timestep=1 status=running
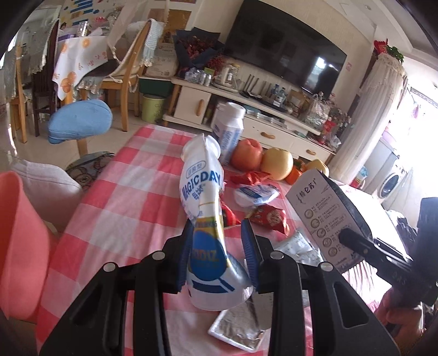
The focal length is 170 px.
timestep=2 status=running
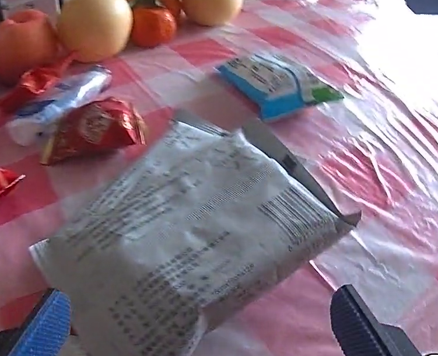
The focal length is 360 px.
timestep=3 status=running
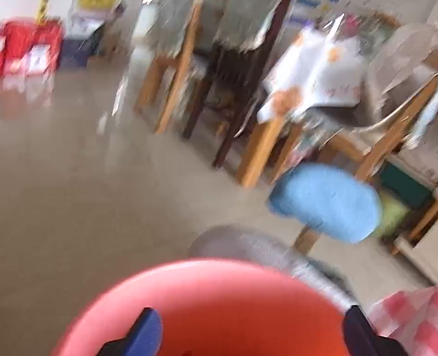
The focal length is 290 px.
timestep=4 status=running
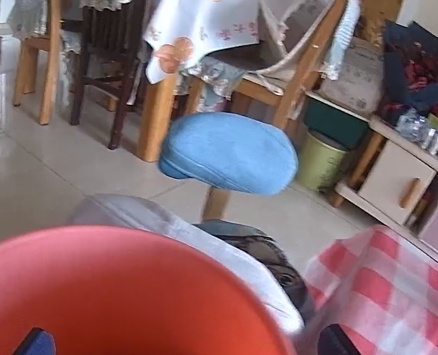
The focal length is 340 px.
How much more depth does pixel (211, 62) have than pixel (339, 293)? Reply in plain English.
Relative to pixel (339, 293), pixel (211, 62) is further back by 0.95 meters.
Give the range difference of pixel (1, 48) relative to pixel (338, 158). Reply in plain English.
Along the optical axis, pixel (1, 48) is offset behind pixel (338, 158) by 1.17 meters.
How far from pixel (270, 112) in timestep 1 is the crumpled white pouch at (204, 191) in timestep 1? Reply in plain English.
The segment joining the crumpled white pouch at (204, 191) in timestep 1 and pixel (270, 112) in timestep 1 has a length of 1.44 meters.
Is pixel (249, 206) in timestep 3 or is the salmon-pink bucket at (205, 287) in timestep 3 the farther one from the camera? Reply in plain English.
Looking at pixel (249, 206) in timestep 3 and the salmon-pink bucket at (205, 287) in timestep 3, the one further back is pixel (249, 206) in timestep 3.
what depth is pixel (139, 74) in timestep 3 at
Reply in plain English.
Pixel (139, 74) in timestep 3 appears at a camera distance of 2.64 meters.
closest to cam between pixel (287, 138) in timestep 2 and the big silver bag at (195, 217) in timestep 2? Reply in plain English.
Of pixel (287, 138) in timestep 2 and the big silver bag at (195, 217) in timestep 2, the camera is closer to the big silver bag at (195, 217) in timestep 2.
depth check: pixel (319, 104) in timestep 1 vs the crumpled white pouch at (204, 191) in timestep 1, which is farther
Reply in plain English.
Comparing how far pixel (319, 104) in timestep 1 and the crumpled white pouch at (204, 191) in timestep 1 are from the camera, the farther is pixel (319, 104) in timestep 1.
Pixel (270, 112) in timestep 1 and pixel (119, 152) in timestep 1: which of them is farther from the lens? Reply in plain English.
Out of pixel (270, 112) in timestep 1 and pixel (119, 152) in timestep 1, the one further from the camera is pixel (270, 112) in timestep 1.
